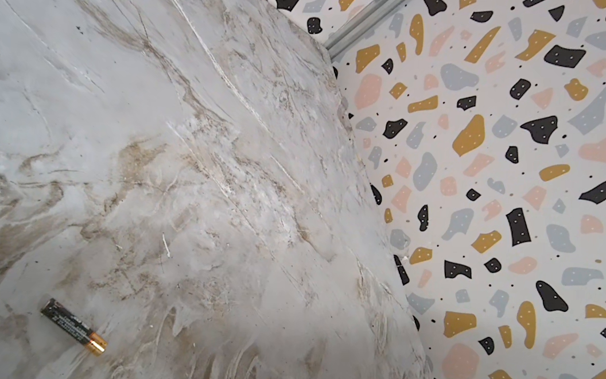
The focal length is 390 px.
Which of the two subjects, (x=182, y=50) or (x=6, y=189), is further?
(x=182, y=50)

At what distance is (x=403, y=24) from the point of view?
2.708ft

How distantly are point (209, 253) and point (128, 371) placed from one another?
126mm

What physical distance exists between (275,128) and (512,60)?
1.375 ft

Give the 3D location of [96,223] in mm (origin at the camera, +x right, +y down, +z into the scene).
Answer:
(-144, 21, 248)

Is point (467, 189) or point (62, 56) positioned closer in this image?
point (62, 56)

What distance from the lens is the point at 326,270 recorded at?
486 mm

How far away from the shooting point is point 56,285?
0.679 ft

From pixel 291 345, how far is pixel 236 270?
0.092 meters

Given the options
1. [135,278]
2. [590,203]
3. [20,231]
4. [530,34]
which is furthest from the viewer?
[530,34]

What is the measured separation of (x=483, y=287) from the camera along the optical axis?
2.271 feet

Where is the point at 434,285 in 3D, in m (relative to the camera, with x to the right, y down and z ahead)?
(0.225, 0.164, 0.727)

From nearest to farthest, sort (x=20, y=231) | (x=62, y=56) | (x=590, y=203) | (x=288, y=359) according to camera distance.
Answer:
1. (x=20, y=231)
2. (x=62, y=56)
3. (x=288, y=359)
4. (x=590, y=203)

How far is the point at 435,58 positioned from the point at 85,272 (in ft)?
2.340

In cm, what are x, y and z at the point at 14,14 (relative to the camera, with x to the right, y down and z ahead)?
(-20.8, -11.8, 26.7)

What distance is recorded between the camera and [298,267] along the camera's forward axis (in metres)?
0.440

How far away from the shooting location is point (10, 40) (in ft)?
0.836

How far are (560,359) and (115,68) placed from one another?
69.9 cm

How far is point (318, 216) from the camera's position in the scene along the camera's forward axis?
0.529 m

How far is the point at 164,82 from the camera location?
376mm

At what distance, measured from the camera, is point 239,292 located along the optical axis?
13.46 inches

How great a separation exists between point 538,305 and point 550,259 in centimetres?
6.6

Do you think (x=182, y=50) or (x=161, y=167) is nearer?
(x=161, y=167)
